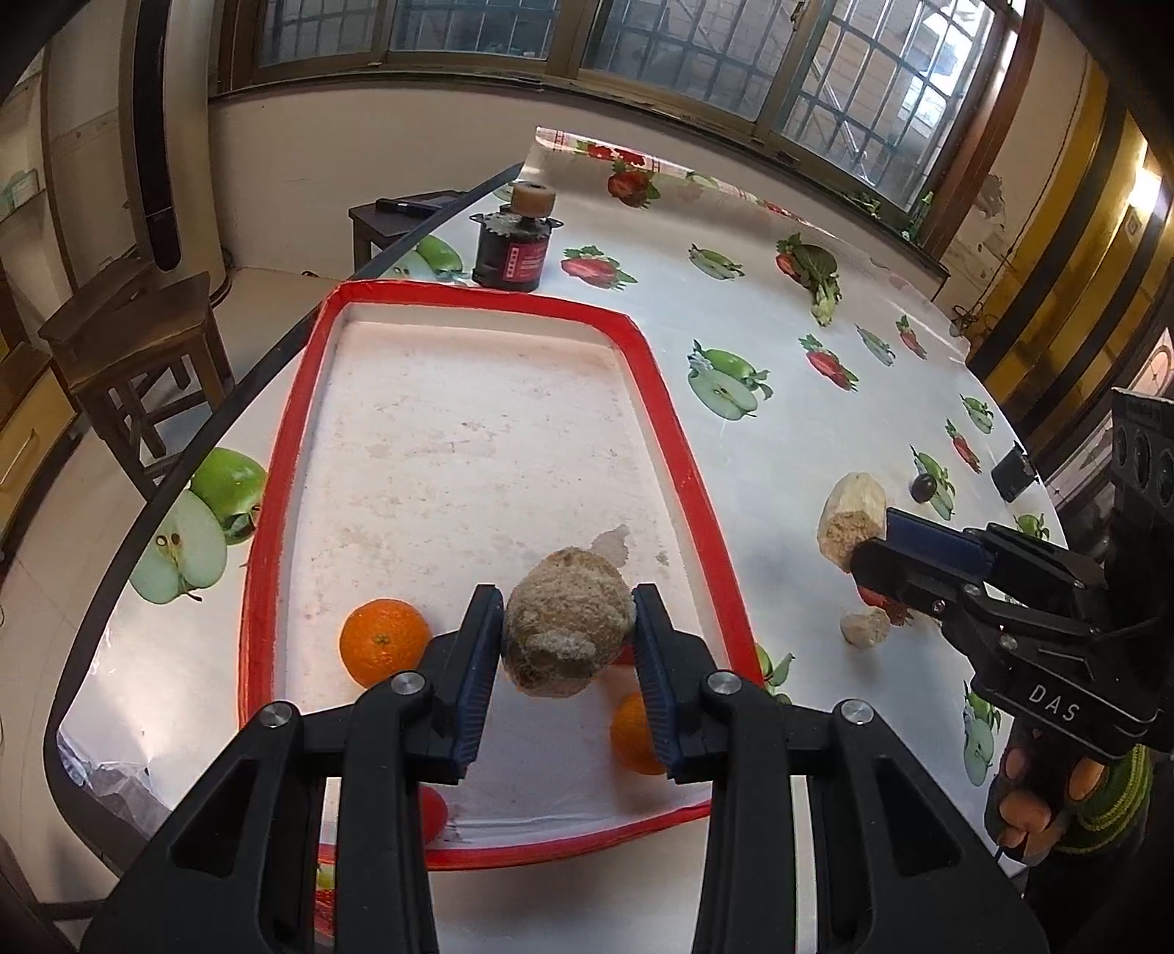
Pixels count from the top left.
A grasp on the beige chunk at [572, 610] requires a jaw opening of about 4cm.
Straight-line distance, the red-rimmed tray at [552, 369] to the orange at [385, 637]: 20cm.
